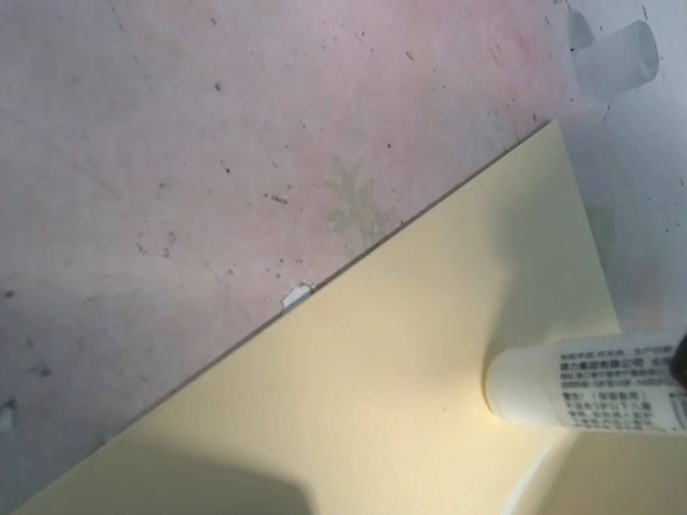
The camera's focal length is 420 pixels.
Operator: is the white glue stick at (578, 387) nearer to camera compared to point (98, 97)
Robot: No.
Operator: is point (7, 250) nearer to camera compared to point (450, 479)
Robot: Yes.
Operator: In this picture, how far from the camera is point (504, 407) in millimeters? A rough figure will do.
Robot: ~137 mm.
